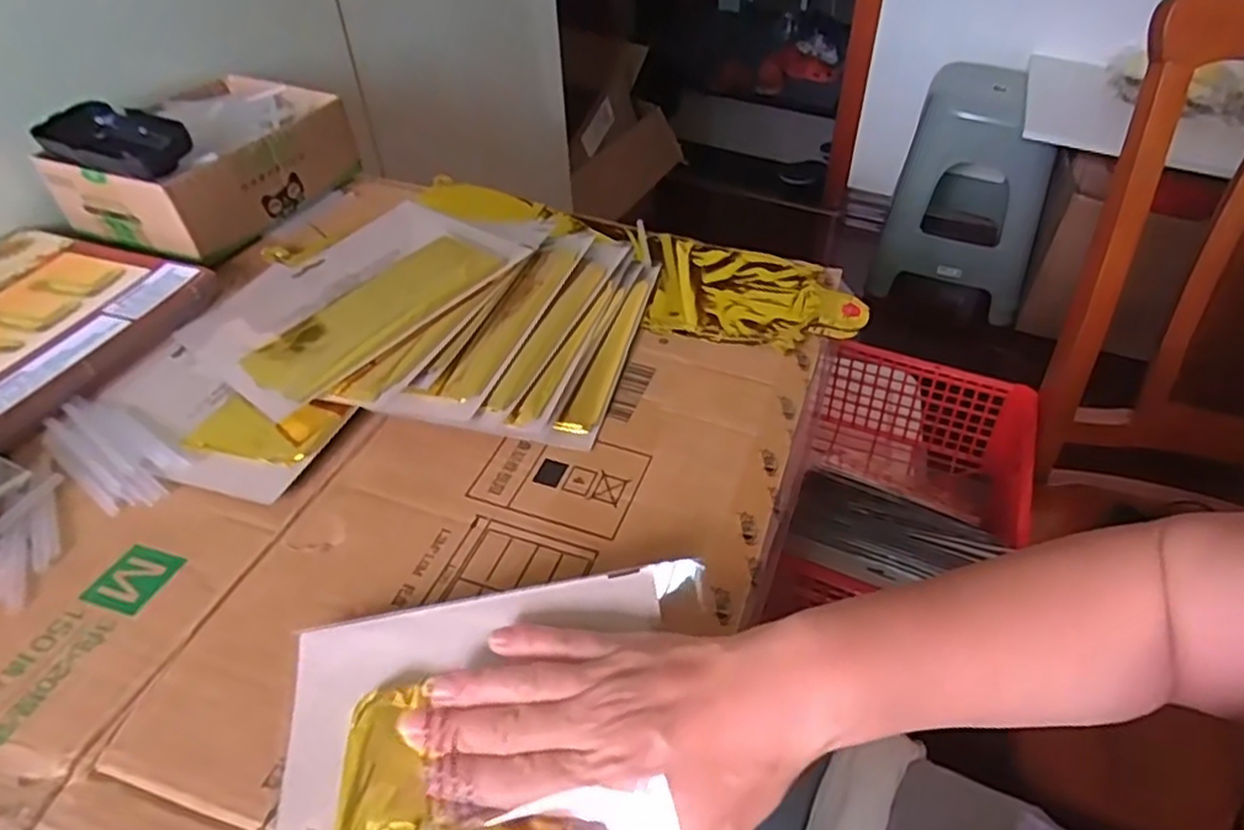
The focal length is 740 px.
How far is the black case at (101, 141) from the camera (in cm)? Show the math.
Edges: (36, 124), (186, 155)
Physical span ~ 11.0 cm
Apparent span = sqrt((186 - 36)**2 + (155 - 124)**2) = 153 px
Depth = focal length * physical span / apparent span = 740 * 11.0 / 153 = 53.2 cm
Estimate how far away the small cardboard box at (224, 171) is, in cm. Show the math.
Edges: (71, 227), (346, 113)
Physical span ~ 24.4 cm
Apparent span = sqrt((346 - 71)**2 + (227 - 113)**2) = 298 px
Depth = focal length * physical span / apparent span = 740 * 24.4 / 298 = 60.6 cm
